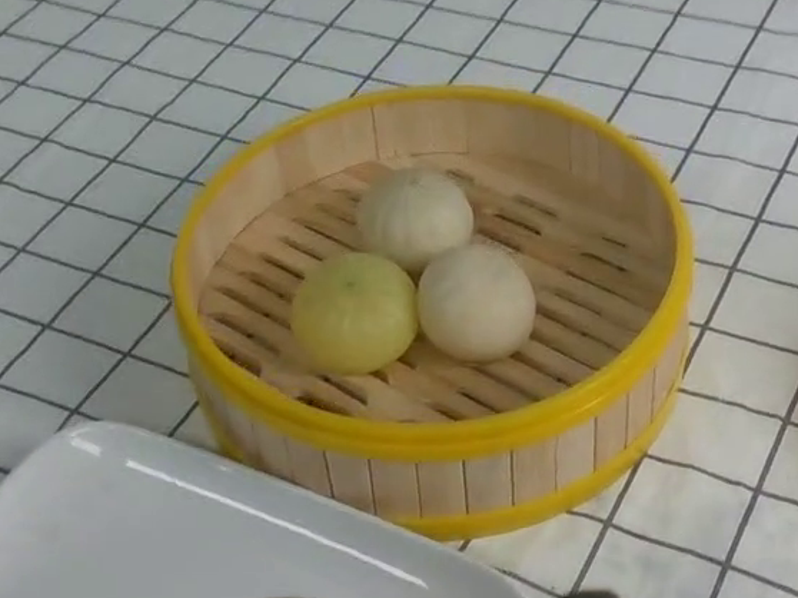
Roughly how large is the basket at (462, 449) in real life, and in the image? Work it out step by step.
Physical span ≈ 22.7 cm
Opposite edges: (193, 203), (673, 388)
Apparent span = √((673 - 193)² + (388 - 203)²) = 514 px
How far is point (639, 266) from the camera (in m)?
0.574
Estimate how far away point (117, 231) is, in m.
0.687
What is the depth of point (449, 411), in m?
0.539
